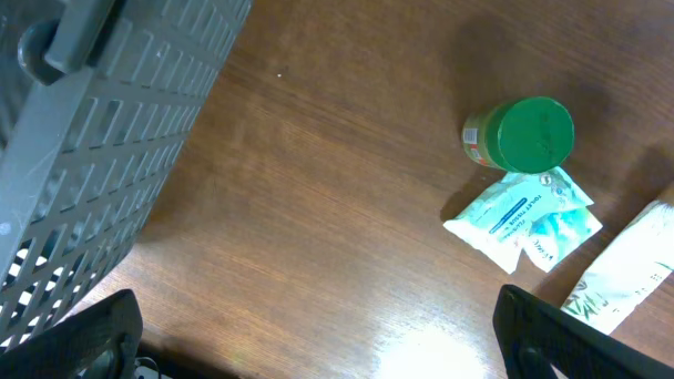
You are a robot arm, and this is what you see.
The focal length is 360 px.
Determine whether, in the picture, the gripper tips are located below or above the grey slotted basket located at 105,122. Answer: In the picture, the gripper tips are below the grey slotted basket located at 105,122.
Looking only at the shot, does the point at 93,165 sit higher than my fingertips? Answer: Yes.
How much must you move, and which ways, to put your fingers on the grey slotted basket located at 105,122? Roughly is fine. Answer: Roughly 11cm to the left, 2cm up and 11cm forward.
